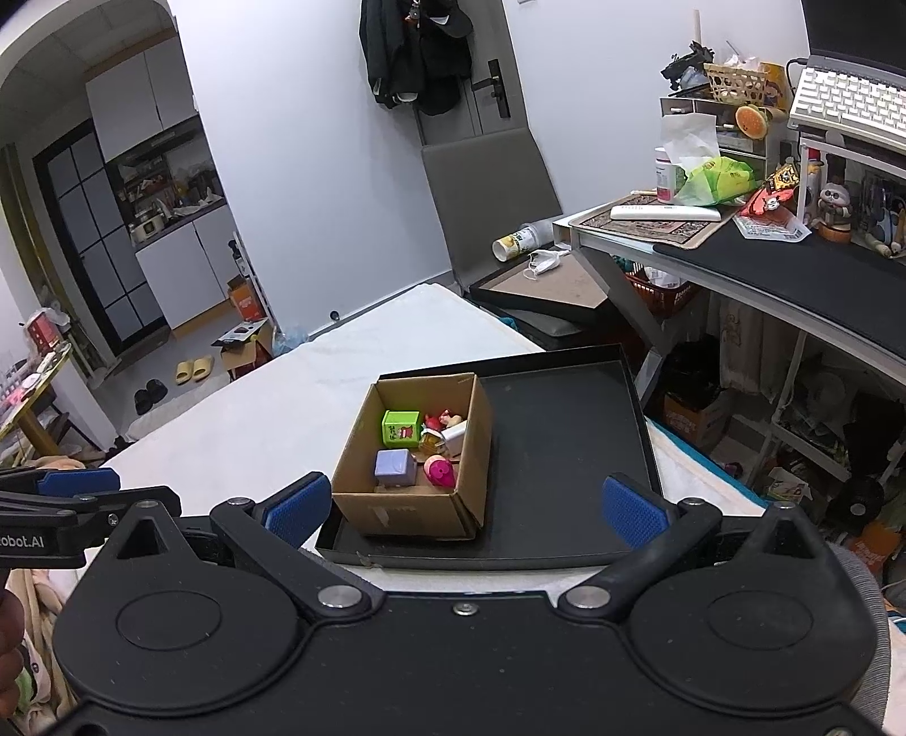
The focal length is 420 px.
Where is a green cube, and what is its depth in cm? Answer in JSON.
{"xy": [401, 428], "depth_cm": 57.6}
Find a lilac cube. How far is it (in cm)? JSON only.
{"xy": [394, 467], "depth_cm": 52.5}
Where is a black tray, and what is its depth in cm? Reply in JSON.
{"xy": [567, 431], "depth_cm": 57.5}
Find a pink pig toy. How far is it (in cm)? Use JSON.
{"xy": [440, 471], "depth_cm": 49.7}
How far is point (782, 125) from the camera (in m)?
0.484
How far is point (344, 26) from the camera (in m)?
1.309
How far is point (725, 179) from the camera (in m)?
0.487
